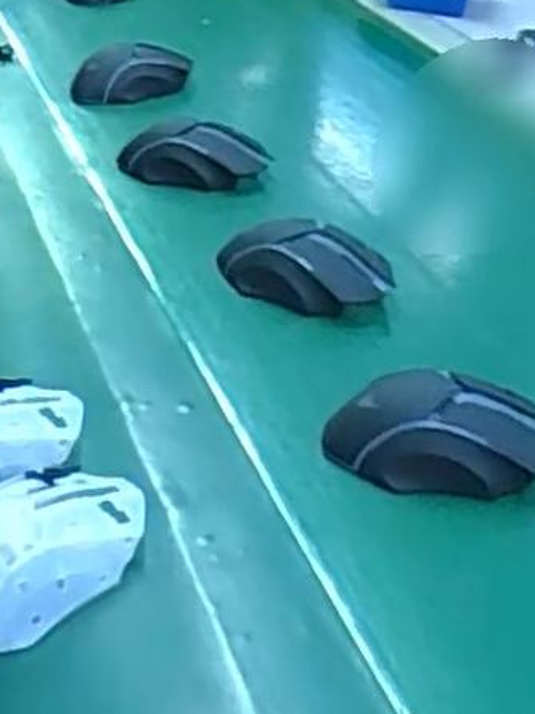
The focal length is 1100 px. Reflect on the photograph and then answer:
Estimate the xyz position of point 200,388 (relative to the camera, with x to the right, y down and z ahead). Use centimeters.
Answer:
(-3.7, 1.7, 60.0)

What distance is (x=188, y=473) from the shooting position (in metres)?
0.543

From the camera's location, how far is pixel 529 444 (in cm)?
55.7

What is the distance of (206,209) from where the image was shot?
79.5cm

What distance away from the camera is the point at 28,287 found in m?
0.688

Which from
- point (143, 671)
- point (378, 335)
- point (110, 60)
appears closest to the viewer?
point (143, 671)

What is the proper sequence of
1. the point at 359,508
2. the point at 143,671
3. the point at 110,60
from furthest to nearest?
1. the point at 110,60
2. the point at 359,508
3. the point at 143,671

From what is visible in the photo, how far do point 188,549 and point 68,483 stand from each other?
6.2cm

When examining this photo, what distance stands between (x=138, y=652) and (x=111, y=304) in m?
0.267

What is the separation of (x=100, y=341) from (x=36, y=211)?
0.606ft

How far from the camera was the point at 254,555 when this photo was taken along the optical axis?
50.7 centimetres

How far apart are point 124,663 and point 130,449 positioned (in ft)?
0.403

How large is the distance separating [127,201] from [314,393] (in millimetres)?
275

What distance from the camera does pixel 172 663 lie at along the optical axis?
454 millimetres

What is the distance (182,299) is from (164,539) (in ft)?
0.707

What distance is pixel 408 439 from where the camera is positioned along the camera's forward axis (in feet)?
1.812

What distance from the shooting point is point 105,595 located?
0.485 m

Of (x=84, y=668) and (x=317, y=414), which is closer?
(x=84, y=668)

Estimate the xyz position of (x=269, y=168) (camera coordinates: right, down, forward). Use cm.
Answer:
(0.1, -14.3, 82.5)

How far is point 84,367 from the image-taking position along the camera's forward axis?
61.6cm

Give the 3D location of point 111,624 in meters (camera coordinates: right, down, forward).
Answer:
(-0.066, 0.112, 0.476)
